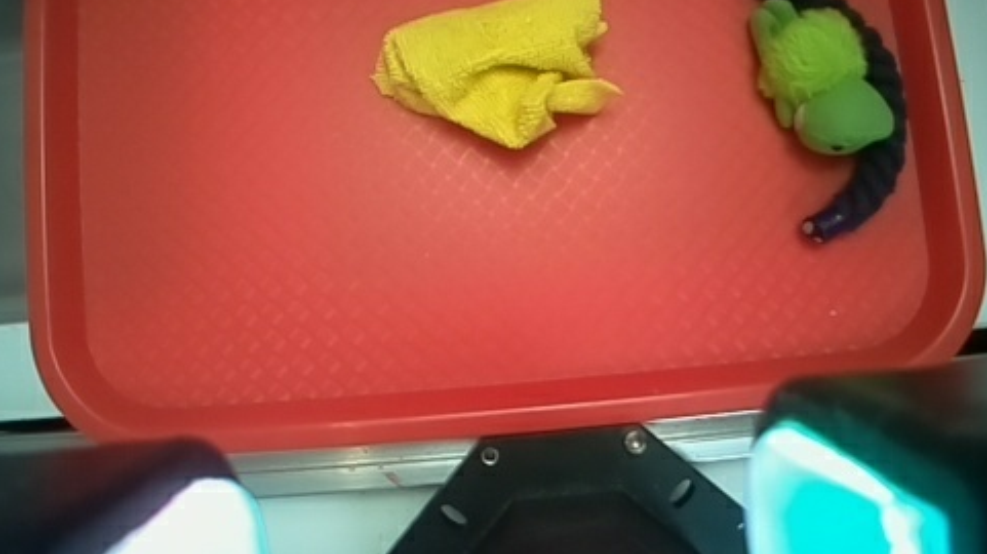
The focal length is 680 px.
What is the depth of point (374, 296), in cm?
29.4
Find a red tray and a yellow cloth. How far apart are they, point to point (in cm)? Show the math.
Red tray: at (195, 355), depth ≈ 28.9 cm
Yellow cloth: at (495, 58), depth ≈ 28.3 cm
Difference across the image ≈ 18.1 cm
Depth difference = 28.9 − 28.3 = 0.6 cm
Straight-line distance = √(difference across the image² + depth difference²) = √(18.1² + 0.6²) = 18.1 cm
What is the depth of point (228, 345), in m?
0.29
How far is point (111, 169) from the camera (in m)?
0.29
